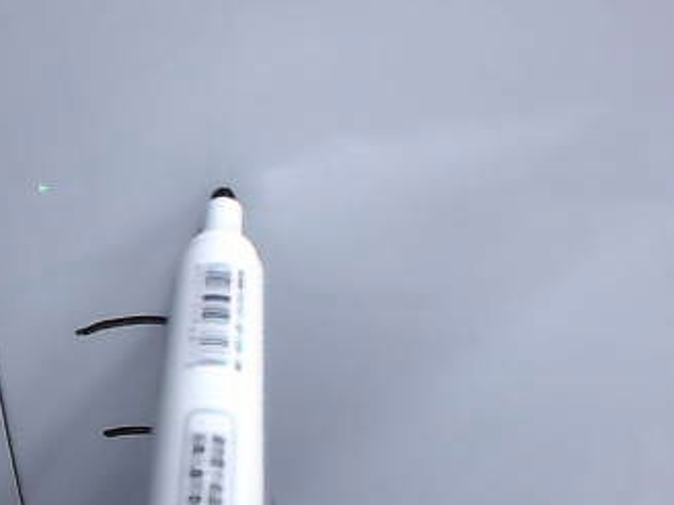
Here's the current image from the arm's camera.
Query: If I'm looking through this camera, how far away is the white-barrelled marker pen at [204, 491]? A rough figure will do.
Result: 0.11 metres
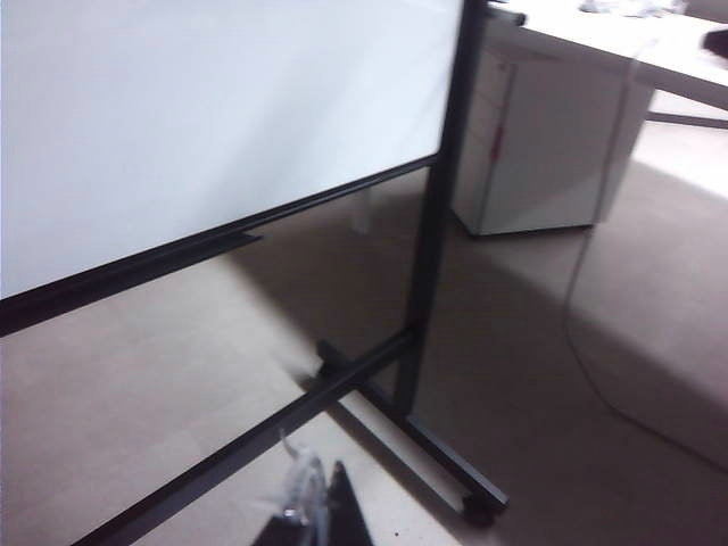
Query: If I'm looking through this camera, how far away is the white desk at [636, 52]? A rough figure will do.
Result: 0.94 metres
